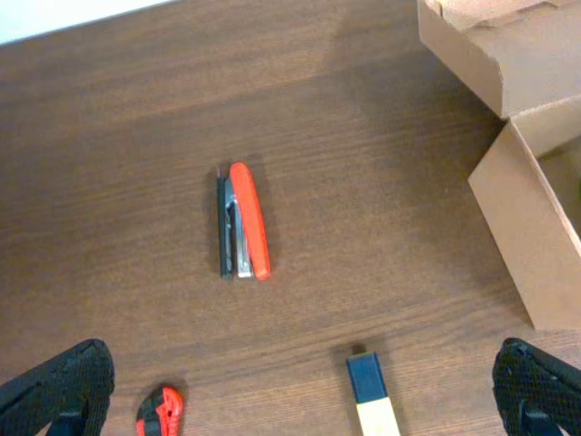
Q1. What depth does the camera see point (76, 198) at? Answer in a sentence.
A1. From the lens, point (76, 198) is about 401 mm away.

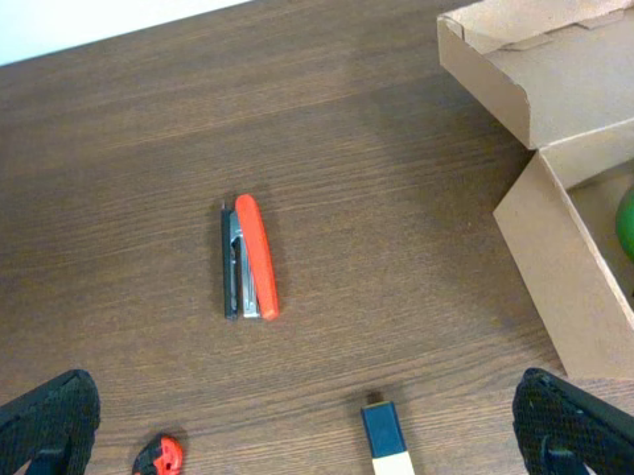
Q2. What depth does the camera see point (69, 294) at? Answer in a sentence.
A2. From the lens, point (69, 294) is about 374 mm away.

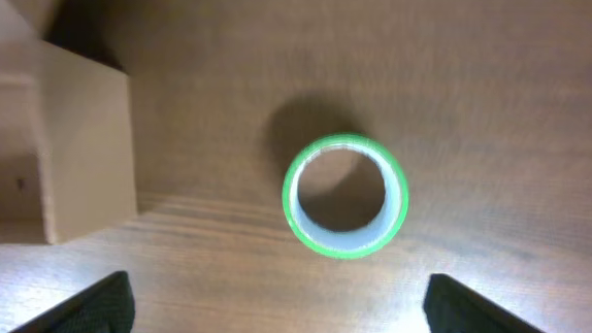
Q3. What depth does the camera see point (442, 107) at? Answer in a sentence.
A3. From the lens, point (442, 107) is about 283 mm away.

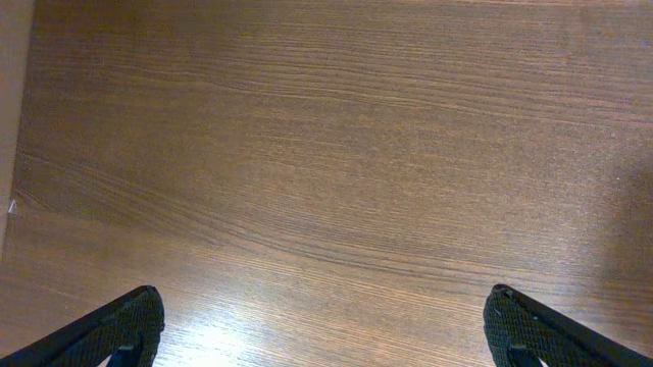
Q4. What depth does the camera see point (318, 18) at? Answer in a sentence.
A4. From the lens, point (318, 18) is about 344 mm away.

